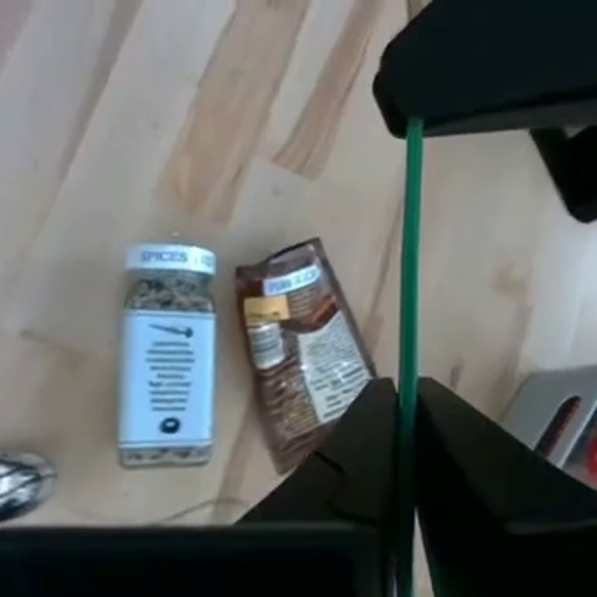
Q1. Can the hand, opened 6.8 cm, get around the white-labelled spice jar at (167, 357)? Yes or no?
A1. yes

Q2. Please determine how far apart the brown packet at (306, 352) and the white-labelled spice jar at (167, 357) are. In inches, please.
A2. 3.3 in

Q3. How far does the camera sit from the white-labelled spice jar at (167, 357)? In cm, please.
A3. 27.0 cm

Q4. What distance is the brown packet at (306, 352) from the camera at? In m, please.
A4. 0.327 m

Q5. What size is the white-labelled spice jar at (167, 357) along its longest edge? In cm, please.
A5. 10.4 cm

